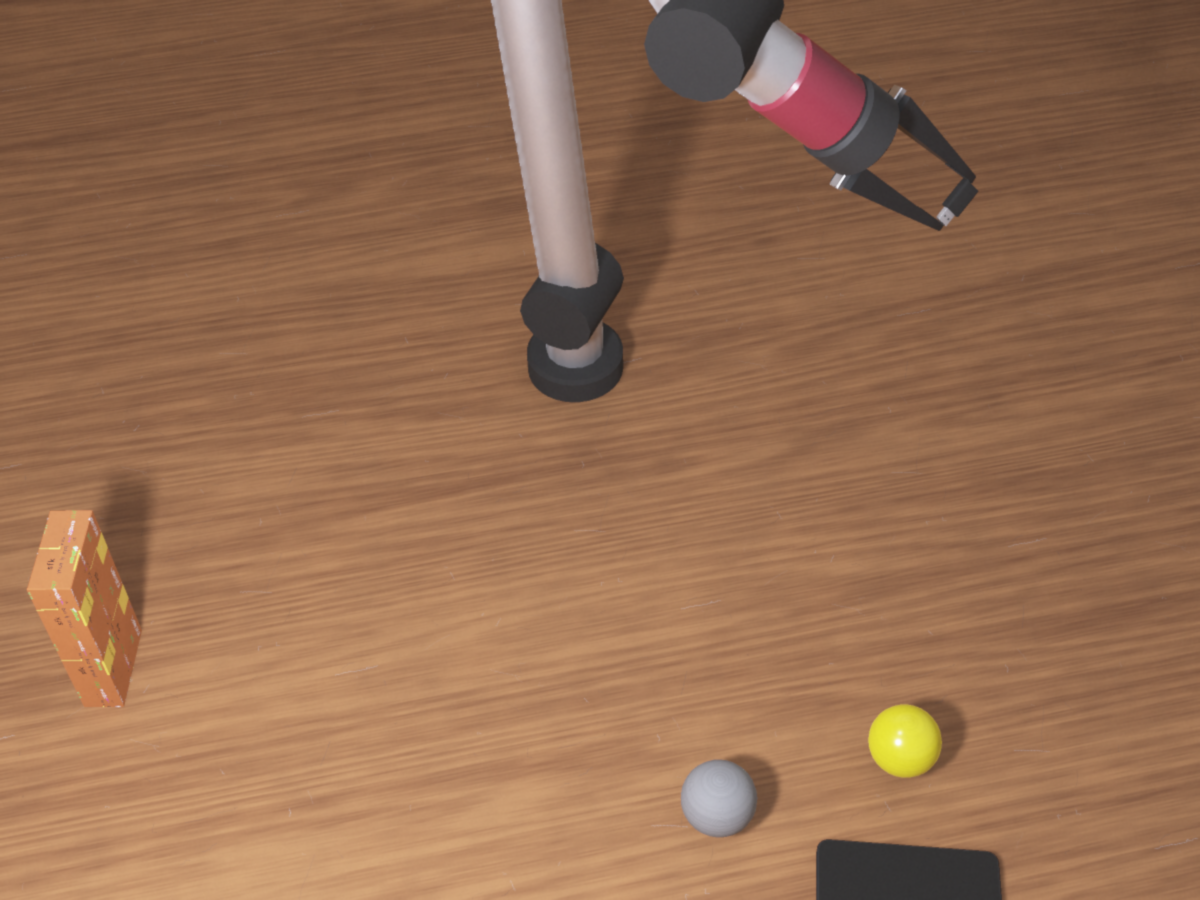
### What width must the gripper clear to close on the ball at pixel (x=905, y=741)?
0.06 m

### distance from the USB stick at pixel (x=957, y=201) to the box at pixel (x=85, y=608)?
0.84 m

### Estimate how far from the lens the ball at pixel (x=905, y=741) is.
1.41 m

